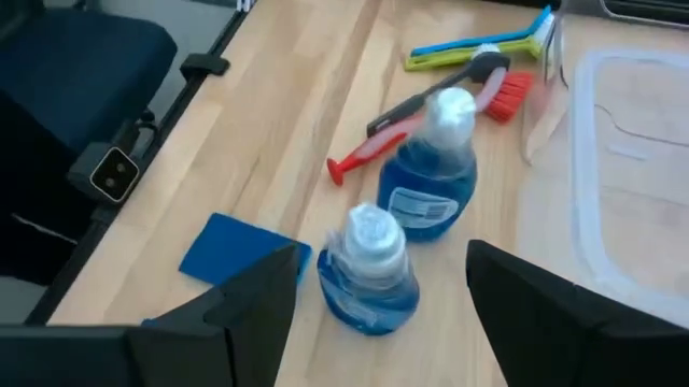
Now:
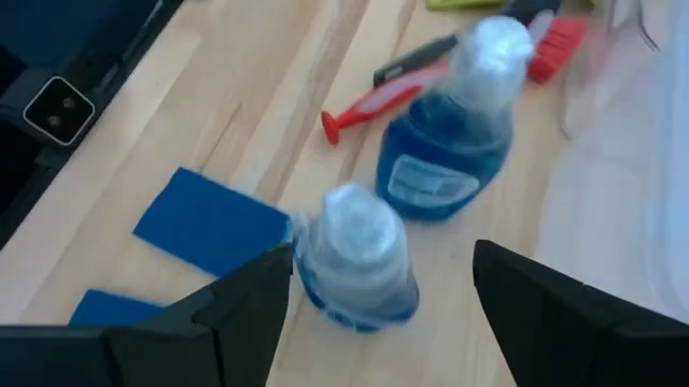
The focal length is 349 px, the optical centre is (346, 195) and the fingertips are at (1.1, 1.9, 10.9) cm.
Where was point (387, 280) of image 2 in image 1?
[394, 265]
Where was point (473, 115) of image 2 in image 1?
[444, 153]
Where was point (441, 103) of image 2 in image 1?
[420, 146]
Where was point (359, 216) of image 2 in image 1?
[373, 218]
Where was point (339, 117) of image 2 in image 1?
[342, 162]
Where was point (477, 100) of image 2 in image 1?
[445, 142]
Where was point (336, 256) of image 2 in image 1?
[360, 248]
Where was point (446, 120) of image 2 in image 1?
[425, 158]
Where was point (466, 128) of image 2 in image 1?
[441, 162]
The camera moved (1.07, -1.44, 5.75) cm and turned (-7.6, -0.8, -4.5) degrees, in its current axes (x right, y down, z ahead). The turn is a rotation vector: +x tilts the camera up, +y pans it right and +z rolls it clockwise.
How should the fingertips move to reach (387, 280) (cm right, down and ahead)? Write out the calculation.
In image 1: (394, 265)
Lens distortion: small
Without the rotation = (394, 265) rotated by (7.6, 0.8, 4.5) degrees = (394, 222)
Parallax in y = 222 - 280 = -58 px
Pixels from centre = 222 - 195 = 27 px
Depth = (focal length * move down - pixels from centre * move ahead) / parallax = (349 * (-1.44) - 27 * 5.75) / (-58) = (-502.56 - 155.25) / (-58) = -657.81 / (-58) = 11.3 cm
Right of the camera = (x - centre x) * depth / focal length = (387 - 346) * 11.3 / 349 = 1.3 cm
Down from the camera = (y - centre y) * depth / focal length = (280 - 195) * 11.3 / 349 = 2.8 cm
Offset = (right, down, depth) - fingertips = (1.3, 2.8, 11.3) - (1.1, 1.9, 10.9) = (0.2, 0.9, 0.4) cm
If I closed now, would that point be between the fingertips? yes
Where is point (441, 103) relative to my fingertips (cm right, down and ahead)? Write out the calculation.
In image 1: (420, 146)
Lens distortion: small
Without the rotation = (420, 146) rotated by (7.6, 0.8, 4.5) degrees = (433, 104)
Parallax in x = 433 - 441 = -8 px, too small to triangulate
Estimated depth ~ 16.0 cm
Right of the camera = (x - centre x) * depth / focal length = (441 - 346) * 16.0 / 349 = 4.4 cm
Down from the camera = (y - centre y) * depth / focal length = (103 - 195) * 16.0 / 349 = -4.2 cm
Offset = (right, down, depth) - fingertips = (4.4, -4.2, 16.0) - (1.1, 1.9, 10.9) = (3.3, -6.1, 5.1) cm
If I closed now, would that point be between the fingertips? no
